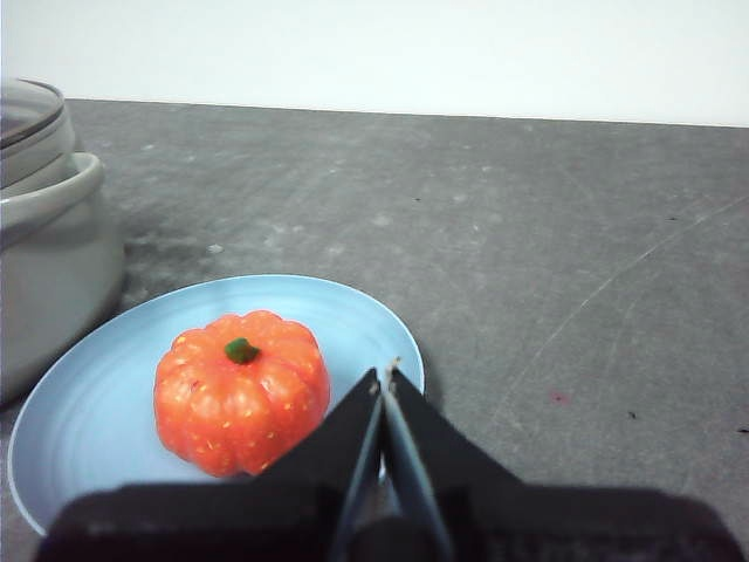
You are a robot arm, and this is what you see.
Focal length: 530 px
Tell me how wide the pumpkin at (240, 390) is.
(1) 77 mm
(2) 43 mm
1
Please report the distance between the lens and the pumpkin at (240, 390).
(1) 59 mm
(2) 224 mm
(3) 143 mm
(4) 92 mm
2
